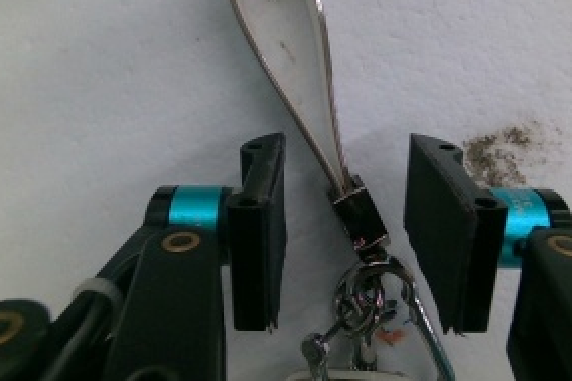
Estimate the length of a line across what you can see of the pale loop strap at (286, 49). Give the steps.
Real span ≈ 1.9 cm
Endpoints: (260, 59), (324, 35)
Span in the image = sqrt((324 - 260)^2 + (59 - 35)^2) = 68 px
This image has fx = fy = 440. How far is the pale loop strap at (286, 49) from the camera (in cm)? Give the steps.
Depth = focal length * real span / span in the image = 440 * 1.9 / 68 = 12.3 cm
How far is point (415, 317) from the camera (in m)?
0.103
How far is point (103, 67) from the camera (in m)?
0.118
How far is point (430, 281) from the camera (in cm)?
8.5
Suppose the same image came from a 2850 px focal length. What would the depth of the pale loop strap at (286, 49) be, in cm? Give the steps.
Depth = focal length * real span / span in the image = 2850 * 1.9 / 68 = 79.6 cm
